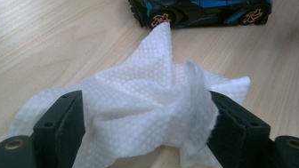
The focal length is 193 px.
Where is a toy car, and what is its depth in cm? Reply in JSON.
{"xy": [200, 5], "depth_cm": 15.8}
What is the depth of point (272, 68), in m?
0.162
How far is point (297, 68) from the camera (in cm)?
16.3
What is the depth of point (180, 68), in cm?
12.2
